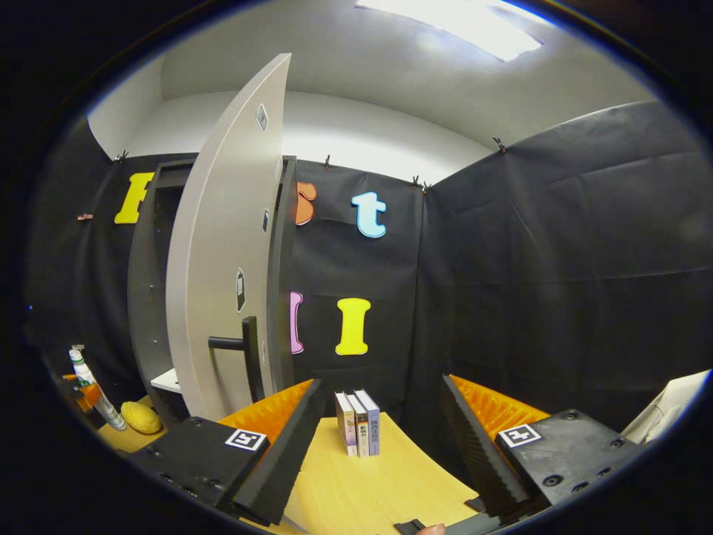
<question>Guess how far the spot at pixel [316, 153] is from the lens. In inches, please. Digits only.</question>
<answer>43.9</answer>
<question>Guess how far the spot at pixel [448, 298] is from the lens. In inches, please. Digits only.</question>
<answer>37.2</answer>
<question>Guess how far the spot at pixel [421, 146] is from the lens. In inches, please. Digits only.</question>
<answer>58.5</answer>
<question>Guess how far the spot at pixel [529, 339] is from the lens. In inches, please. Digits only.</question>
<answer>21.9</answer>
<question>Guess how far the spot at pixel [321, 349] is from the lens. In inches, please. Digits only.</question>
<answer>38.6</answer>
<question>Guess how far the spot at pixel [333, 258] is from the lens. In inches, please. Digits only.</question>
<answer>41.1</answer>
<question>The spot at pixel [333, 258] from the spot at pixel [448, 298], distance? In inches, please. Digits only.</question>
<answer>21.2</answer>
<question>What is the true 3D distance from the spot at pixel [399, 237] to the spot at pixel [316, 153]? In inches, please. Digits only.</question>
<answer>26.7</answer>
